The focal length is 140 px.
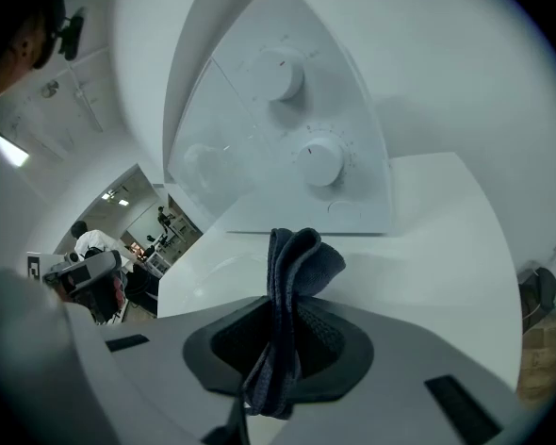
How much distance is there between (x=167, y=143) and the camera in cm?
104.8

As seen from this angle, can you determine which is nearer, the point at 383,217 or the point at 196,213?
the point at 383,217

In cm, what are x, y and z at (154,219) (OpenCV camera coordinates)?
(-490.8, -15.0, 464.9)

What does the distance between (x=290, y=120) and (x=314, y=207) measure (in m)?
0.093

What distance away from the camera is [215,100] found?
11.6 cm

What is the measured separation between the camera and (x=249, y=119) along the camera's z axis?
0.386ft

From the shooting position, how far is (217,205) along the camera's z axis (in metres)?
0.310

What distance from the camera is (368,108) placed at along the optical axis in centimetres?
6.8

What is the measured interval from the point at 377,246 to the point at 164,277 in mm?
715

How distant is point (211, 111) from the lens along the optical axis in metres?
0.130

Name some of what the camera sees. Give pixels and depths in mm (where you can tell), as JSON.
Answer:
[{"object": "plate", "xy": [218, 269], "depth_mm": 306}, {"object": "cloth", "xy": [301, 255]}]

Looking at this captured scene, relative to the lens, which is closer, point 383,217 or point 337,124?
point 337,124

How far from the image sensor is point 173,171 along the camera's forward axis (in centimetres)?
31.5

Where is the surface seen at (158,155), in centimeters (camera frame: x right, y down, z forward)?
(-135.4, -76.7, 126.5)

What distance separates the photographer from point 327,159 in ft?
0.345

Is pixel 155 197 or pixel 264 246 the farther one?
pixel 155 197

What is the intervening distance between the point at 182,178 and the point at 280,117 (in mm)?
326

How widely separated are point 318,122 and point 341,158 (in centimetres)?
3.3
